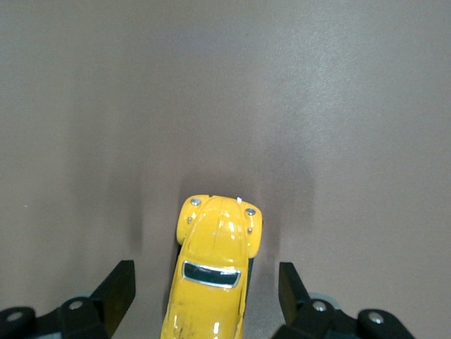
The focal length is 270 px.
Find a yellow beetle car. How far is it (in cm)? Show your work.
Pixel: (212, 276)
Opposite edges: (176, 264), (250, 275)
Size in pixels = √((250 − 176)² + (275 − 264)²) = 75 px
Real size ≈ 3.8 cm
Depth = focal length × real size ÷ size in pixels = 270 × 3.8 ÷ 75 = 13.7 cm
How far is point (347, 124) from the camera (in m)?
0.158
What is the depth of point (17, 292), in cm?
16.5
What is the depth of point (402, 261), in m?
0.158
